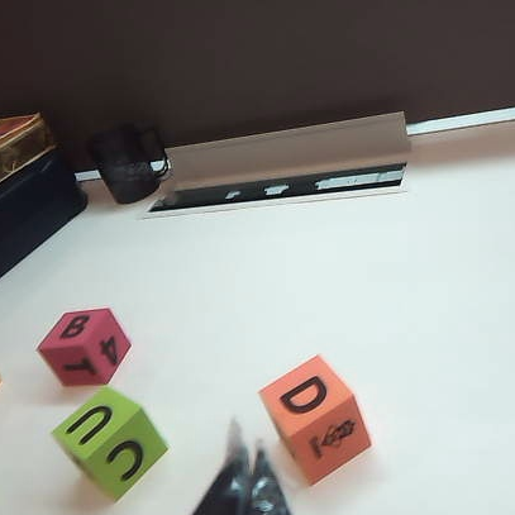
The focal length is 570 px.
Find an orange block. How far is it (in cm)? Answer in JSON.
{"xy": [315, 418], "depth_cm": 36.5}
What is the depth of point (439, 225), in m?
0.596
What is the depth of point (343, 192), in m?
0.716
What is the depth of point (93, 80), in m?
0.874
